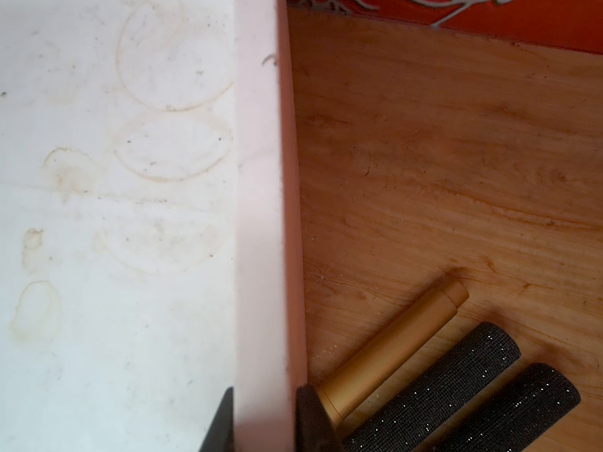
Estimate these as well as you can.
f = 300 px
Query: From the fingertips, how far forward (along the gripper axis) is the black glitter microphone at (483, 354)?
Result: 5.9 in
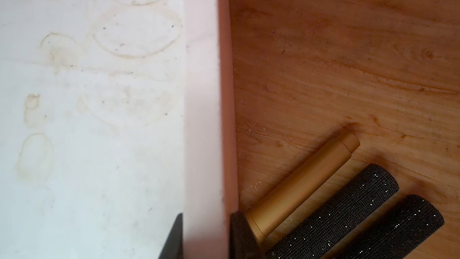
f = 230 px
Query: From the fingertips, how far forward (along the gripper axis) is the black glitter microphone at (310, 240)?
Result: 5.0 in
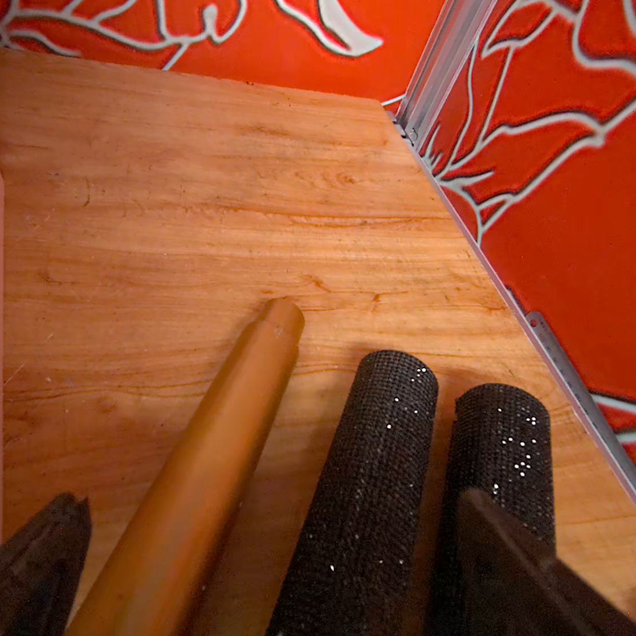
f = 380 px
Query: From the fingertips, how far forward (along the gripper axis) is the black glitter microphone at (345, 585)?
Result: 0.4 in
